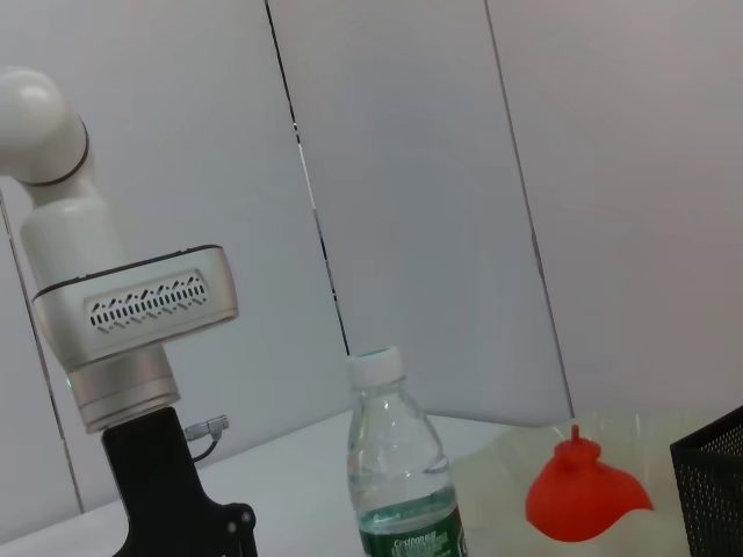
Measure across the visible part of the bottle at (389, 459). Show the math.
Actual size ≈ 5.4 cm
Opposite edges: (348, 468), (441, 448)
Size in pixels = √((441 − 348)² + (468 − 448)²) = 95 px
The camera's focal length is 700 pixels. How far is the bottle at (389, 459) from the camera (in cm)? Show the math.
Distance from the camera = focal length × actual size / size in pixels = 700 × 5.4 / 95 = 39.8 cm
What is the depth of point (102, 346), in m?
0.365
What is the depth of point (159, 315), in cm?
37.4
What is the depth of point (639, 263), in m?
0.628
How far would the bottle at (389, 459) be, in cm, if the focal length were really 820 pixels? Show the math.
Distance from the camera = focal length × actual size / size in pixels = 820 × 5.4 / 95 = 46.6 cm
